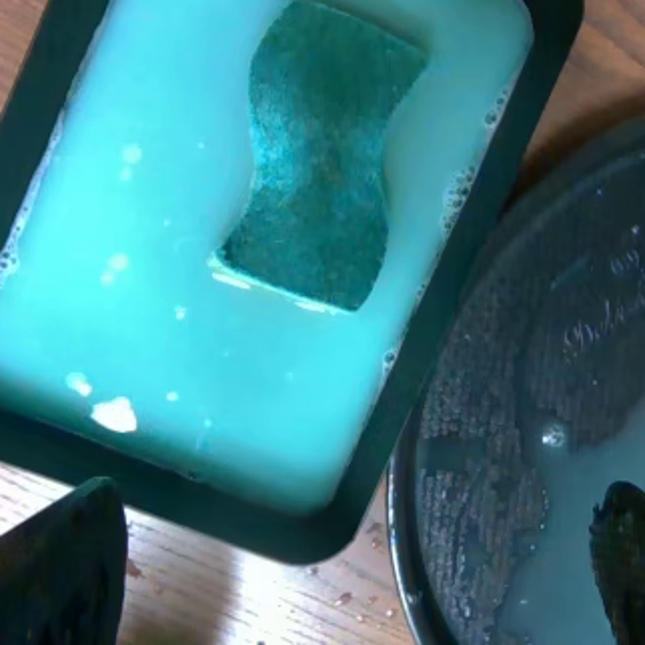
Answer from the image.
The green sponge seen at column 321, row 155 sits 8 in from the gripper's fingertips.
